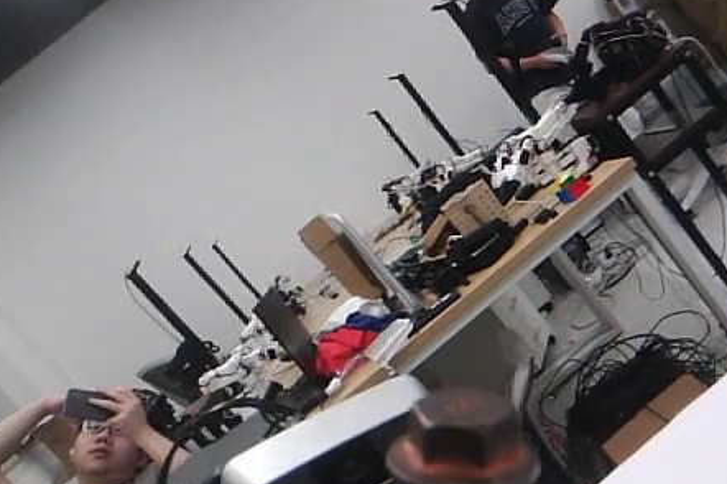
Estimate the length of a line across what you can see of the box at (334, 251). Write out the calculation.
Real size ≈ 26.7 cm
Opposite edges: (309, 224), (376, 296)
Apparent size = √((376 - 309)² + (296 - 224)²) = 98 px
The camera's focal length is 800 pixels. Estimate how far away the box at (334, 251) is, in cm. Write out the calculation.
Distance = focal length × real size / apparent size = 800 × 26.7 / 98 = 218.0 cm
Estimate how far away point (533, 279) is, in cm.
362.9
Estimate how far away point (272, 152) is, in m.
3.93
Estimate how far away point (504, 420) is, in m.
0.11
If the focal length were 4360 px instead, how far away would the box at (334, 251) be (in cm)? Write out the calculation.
Distance = focal length × real size / apparent size = 4360 × 26.7 / 98 = 1187.9 cm
